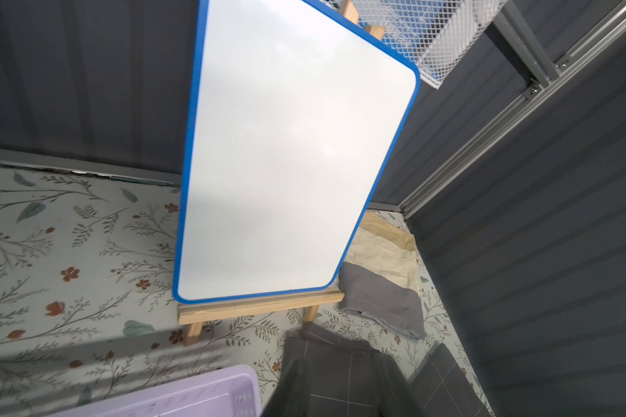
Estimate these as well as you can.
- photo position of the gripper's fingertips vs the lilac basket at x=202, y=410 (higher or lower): higher
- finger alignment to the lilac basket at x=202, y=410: 165 millimetres left, then 240 millimetres down
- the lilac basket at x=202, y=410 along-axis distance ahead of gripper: 116 millimetres
